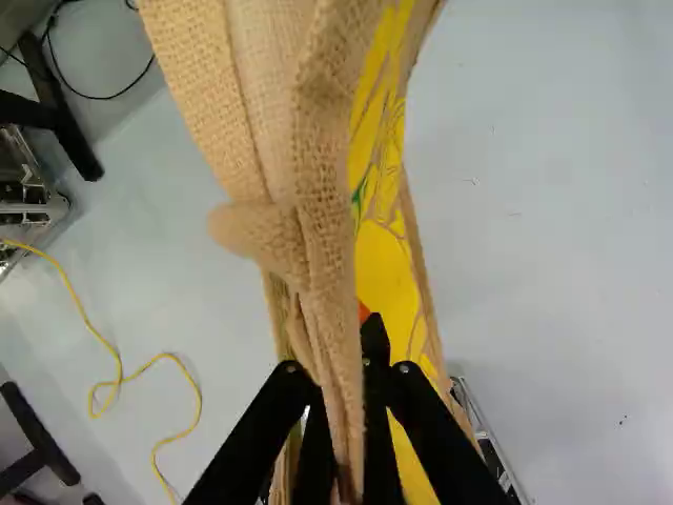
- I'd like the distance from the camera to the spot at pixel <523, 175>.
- 73 centimeters
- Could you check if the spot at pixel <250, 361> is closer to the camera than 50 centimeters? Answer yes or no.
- no
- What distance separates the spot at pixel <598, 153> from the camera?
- 69 centimeters
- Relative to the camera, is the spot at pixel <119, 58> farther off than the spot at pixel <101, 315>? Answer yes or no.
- no
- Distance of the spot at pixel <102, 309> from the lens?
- 99 centimeters
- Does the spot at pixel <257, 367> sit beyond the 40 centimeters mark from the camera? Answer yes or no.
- yes
